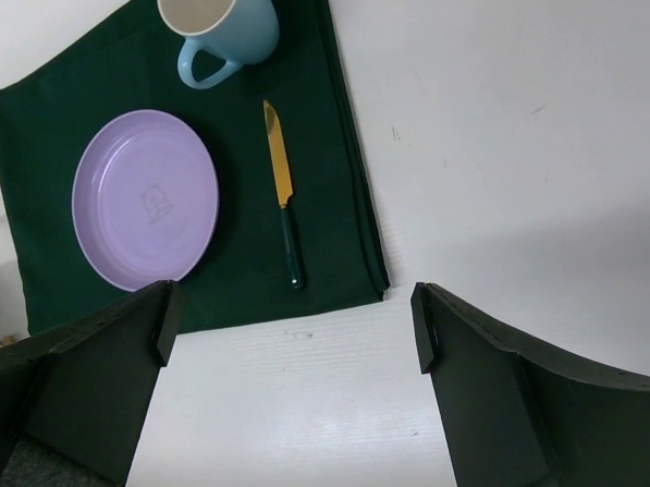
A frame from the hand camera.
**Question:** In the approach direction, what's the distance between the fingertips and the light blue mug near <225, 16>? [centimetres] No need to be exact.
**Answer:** 27 cm

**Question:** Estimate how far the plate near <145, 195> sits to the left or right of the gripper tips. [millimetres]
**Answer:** 186 mm to the left

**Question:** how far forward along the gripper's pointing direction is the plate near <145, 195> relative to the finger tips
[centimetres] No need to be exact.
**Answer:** 27 cm

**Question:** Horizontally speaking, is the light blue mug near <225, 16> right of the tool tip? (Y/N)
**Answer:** N

